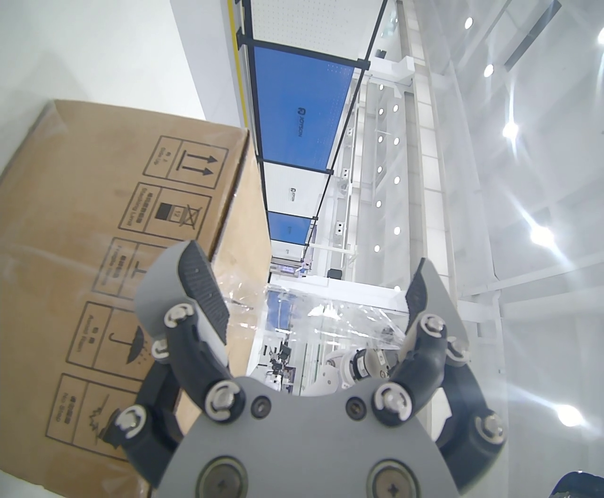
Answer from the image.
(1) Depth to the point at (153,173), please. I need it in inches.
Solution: It's roughly 5.6 inches from the lens.
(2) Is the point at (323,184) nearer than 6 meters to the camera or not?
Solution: Yes.
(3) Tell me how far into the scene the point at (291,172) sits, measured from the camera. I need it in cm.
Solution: 333.4 centimeters or so.
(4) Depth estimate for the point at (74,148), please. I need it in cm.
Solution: Depth: 14.1 centimeters.
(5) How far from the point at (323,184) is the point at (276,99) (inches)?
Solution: Somewhere around 55.0 inches.
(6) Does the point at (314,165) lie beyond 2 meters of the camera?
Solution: Yes.
